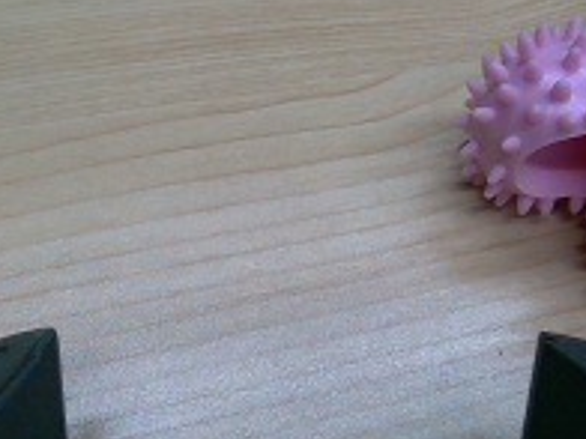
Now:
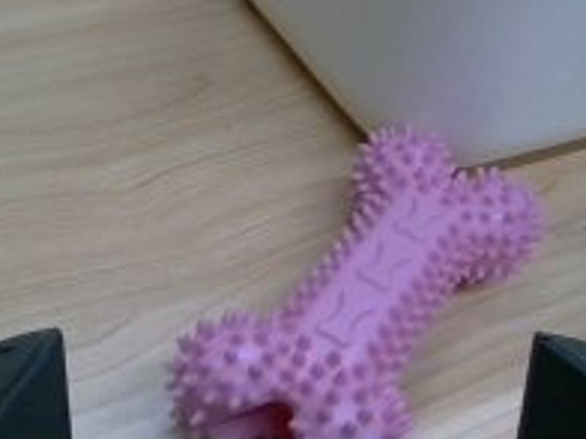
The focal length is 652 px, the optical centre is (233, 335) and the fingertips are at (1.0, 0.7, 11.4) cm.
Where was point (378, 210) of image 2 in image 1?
out of view
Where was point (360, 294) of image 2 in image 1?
out of view
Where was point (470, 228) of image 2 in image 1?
out of view
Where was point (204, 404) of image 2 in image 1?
[525, 123]
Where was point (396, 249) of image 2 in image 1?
out of view
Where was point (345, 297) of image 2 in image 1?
out of view
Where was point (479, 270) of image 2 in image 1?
out of view
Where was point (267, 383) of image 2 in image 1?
out of view
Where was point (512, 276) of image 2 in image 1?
out of view
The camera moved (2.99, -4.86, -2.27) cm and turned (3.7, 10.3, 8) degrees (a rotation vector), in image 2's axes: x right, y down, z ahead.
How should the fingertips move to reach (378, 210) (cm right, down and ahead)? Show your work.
In image 1: out of view, so can't triangulate
Depth by eye ≈ 17.2 cm
Right of the camera = (x - centre x) · depth / focal length = (378 - 233) · 17.2 / 652 = 3.8 cm
Down from the camera = (y - centre y) · depth / focal length = (210 - 335) · 17.2 / 652 = -3.3 cm
From the fingertips = (right, down, depth) - fingertips = (3.8, -3.3, 17.2) - (1.0, 0.7, 11.4) = (2.8, -4.0, 5.8) cm
Between the fingers? no
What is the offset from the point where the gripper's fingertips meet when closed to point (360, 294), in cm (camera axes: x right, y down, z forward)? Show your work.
In image 1: out of view, so can't triangulate
Depth by eye ≈ 15.4 cm
Right of the camera = (x - centre x) · depth / focal length = (360 - 233) · 15.4 / 652 = 3.0 cm
Down from the camera = (y - centre y) · depth / focal length = (294 - 335) · 15.4 / 652 = -1.0 cm
From the fingertips = (right, down, depth) - fingertips = (3.0, -1.0, 15.4) - (1.0, 0.7, 11.4) = (2.0, -1.7, 4.0) cm
Between the fingers? no
